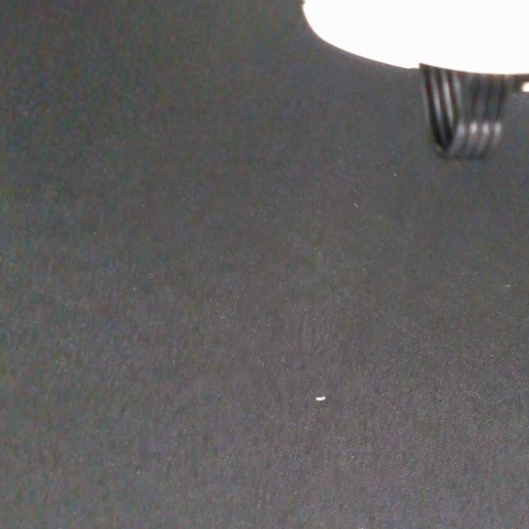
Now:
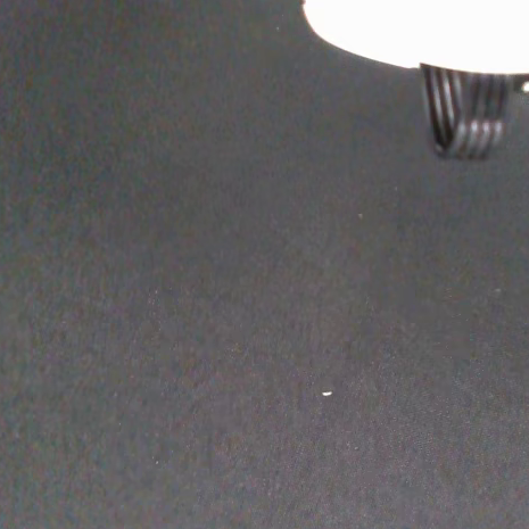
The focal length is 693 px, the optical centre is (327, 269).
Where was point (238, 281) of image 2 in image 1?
[223, 277]
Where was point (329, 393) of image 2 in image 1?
[323, 397]
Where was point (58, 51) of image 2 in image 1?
[22, 25]
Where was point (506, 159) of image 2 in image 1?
[517, 142]
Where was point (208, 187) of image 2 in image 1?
[189, 174]
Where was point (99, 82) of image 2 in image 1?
[67, 59]
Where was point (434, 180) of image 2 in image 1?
[436, 165]
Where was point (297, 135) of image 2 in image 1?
[286, 117]
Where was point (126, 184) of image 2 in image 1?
[100, 172]
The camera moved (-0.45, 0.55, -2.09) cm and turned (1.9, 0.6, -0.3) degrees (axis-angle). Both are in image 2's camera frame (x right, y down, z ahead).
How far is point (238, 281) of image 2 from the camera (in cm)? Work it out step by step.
Match in image 1: (223, 277)
Lens distortion: small
Corrected for the turn = (223, 277) rotated by (-1.9, -0.6, 0.3) degrees = (215, 299)
Shift in x = 215 - 238 = -23 px
Pixels from centre = 215 - 327 = -112 px
Depth = (focal length × move right - pixels from centre × move ahead) / shift = (693 × (-0.45) - (-112) × (-2.09)) / (-23) = (-311.85 - 234.08) / (-23) = -545.93 / (-23) = 23.7 cm
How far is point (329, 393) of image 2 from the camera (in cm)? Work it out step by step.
Match in image 1: (323, 397)
Lens distortion: small
Corrected for the turn = (323, 397) rotated by (-1.9, -0.6, 0.3) degrees = (315, 421)
Shift in y = 421 - 393 = 28 px
Pixels from centre = 421 - 269 = 152 px
Depth = (focal length × move down - pixels from centre × move ahead) / shift = (693 × 0.55 - 152 × (-2.09)) / 28 = (381.15 - (-317.68)) / 28 = 698.83 / 28 = 25.0 cm
